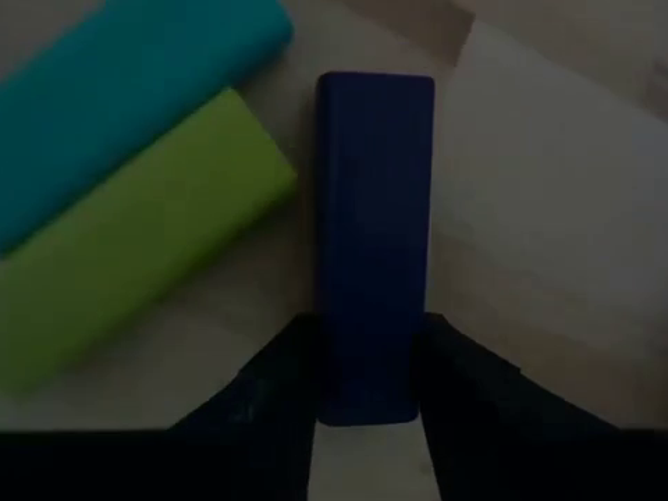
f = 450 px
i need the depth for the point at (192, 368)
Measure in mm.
114 mm.
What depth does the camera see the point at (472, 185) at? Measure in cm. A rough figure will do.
12 cm.
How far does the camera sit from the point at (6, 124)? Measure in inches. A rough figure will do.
3 in.
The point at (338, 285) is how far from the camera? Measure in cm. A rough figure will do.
10 cm.
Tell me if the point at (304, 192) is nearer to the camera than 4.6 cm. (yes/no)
No.
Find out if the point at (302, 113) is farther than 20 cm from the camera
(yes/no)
No.
